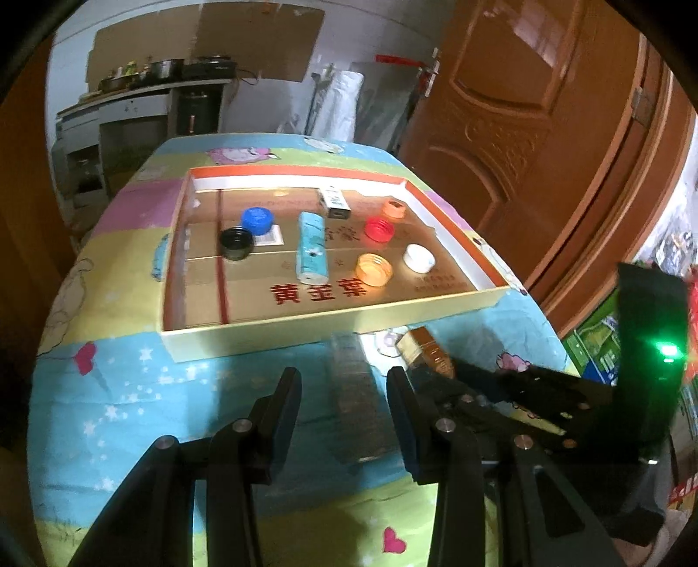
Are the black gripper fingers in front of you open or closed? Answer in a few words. They are open.
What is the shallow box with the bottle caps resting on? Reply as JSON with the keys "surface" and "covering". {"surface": "table", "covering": "colourful patterned cloth"}
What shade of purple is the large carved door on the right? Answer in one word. Brown
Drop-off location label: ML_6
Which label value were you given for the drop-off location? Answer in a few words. ML_6
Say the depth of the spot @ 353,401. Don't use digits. one hundred forty millimetres
